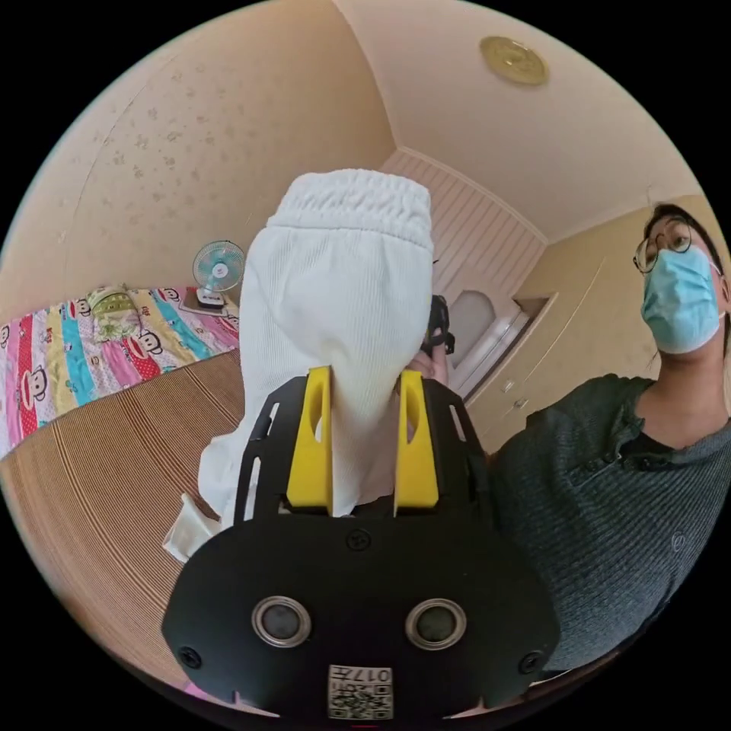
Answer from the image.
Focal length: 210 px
> Check whether pixel (456, 296) lies at a greater depth than pixel (406, 495).
Yes.
> Say the depth of pixel (304, 439). In m, please. No need to be exact.
Approx. 0.08 meters.
> From the camera, how far is pixel (459, 478)? In m, please. No need to be exact.
Approx. 0.07 meters.
> In three-dimensional space, how far apart are pixel (304, 439) and pixel (256, 196)? In m, please. No need to be exact.
Approx. 1.76 meters.
> Tell me the distance between pixel (459, 478) and pixel (456, 296). In m, please. No need to be exact.
Approx. 2.43 meters.
> Depth reading at pixel (456, 267)? In m, please. No need to be exact.
Approx. 2.05 meters.
> If you measured from the camera, would pixel (183, 352) or pixel (256, 196) be closer?
Pixel (183, 352).
